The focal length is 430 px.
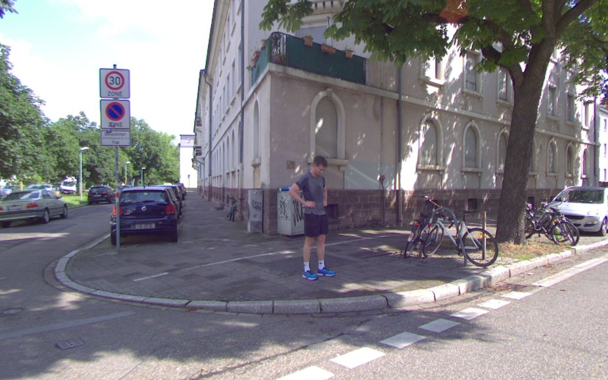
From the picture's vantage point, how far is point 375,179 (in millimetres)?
13205

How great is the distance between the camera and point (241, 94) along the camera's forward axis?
1508 centimetres

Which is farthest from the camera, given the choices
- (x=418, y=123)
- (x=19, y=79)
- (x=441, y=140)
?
(x=19, y=79)

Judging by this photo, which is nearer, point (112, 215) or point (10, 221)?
point (112, 215)

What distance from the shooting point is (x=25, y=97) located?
82.0 ft

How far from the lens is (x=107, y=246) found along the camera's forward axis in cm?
995

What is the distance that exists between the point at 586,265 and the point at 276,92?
24.4 ft

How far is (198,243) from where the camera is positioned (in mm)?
9749

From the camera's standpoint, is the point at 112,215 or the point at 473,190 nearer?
the point at 112,215

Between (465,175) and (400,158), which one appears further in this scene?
(465,175)

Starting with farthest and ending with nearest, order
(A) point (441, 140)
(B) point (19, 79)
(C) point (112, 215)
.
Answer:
(B) point (19, 79) > (A) point (441, 140) > (C) point (112, 215)

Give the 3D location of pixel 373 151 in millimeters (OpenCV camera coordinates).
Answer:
(2132, -1141, 13144)

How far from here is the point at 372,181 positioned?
13.1m

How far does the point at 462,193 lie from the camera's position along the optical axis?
16.7 meters

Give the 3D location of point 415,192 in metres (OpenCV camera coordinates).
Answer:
(3.76, 0.09, 14.58)

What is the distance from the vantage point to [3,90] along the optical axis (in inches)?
861

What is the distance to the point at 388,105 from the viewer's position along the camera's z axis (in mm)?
13608

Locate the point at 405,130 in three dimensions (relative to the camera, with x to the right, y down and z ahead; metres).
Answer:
(3.37, -1.90, 14.27)

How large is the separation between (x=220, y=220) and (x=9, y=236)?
6.30 metres

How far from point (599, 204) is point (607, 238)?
146 centimetres

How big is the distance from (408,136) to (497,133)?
664cm

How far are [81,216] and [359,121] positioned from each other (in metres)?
15.1

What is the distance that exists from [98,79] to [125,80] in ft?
1.70
